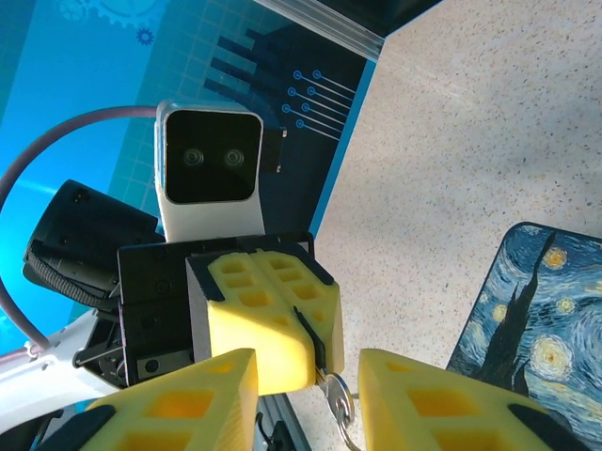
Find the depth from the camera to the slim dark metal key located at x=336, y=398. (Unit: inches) 4.1 inches
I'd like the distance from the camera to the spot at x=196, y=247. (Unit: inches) 6.5 inches
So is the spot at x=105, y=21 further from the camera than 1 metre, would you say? no
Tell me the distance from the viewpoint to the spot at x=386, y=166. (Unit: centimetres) 57.6 centimetres
